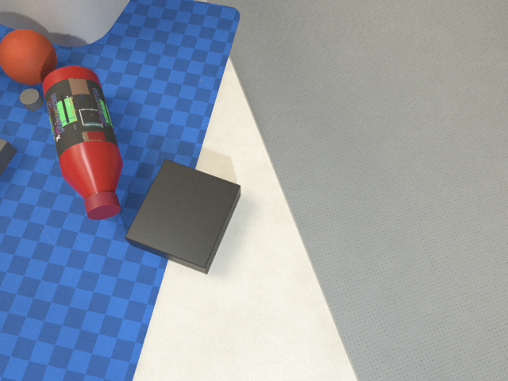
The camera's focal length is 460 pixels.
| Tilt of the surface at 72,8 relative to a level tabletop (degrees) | 90 |
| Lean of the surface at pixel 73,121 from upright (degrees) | 87 |
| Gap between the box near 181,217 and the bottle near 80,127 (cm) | 1.6 |
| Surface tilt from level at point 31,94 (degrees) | 0 |
